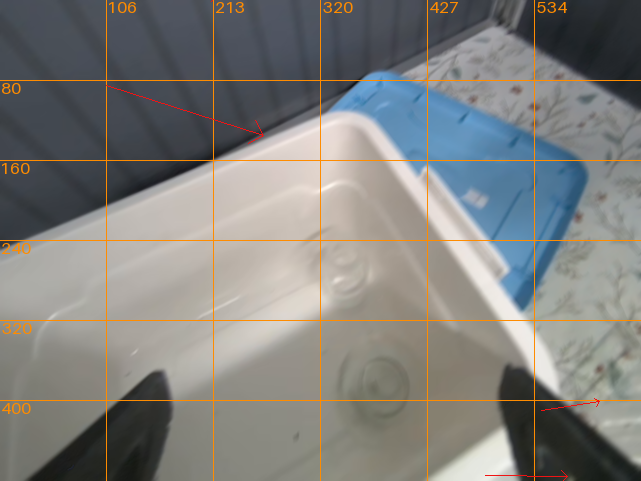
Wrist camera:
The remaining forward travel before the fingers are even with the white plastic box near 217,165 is 7.1 in.
